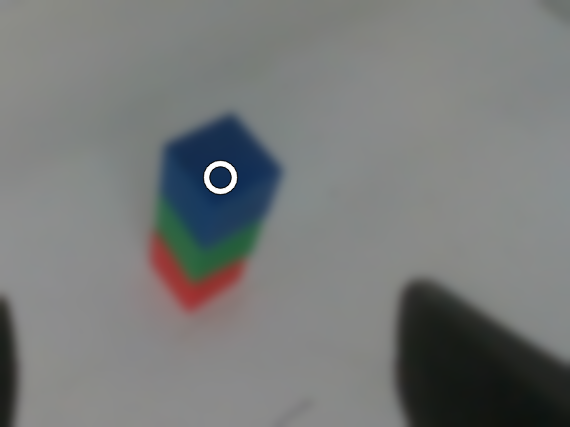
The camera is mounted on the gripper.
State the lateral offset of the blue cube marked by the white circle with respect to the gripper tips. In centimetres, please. right 1.2cm
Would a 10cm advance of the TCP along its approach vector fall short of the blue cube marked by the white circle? yes
